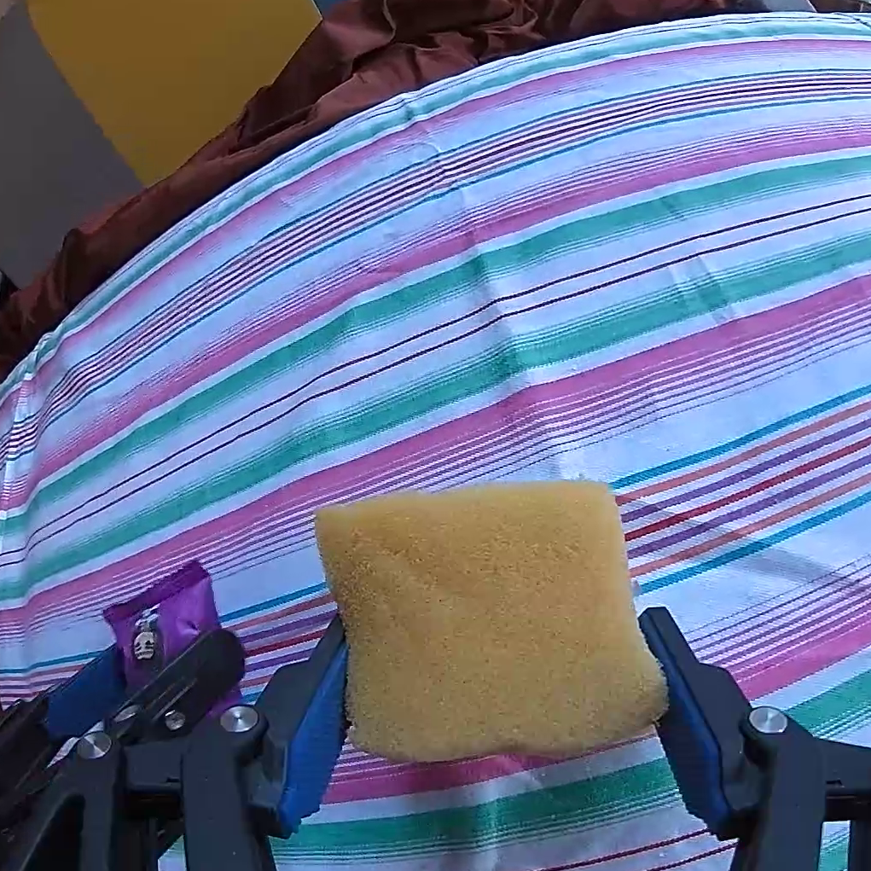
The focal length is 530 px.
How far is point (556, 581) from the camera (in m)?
0.091
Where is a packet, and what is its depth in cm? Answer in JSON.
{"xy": [164, 627], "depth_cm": 14.0}
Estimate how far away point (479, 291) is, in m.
0.182
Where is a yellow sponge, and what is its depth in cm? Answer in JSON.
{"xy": [491, 618], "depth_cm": 8.8}
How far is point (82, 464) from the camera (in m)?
0.216
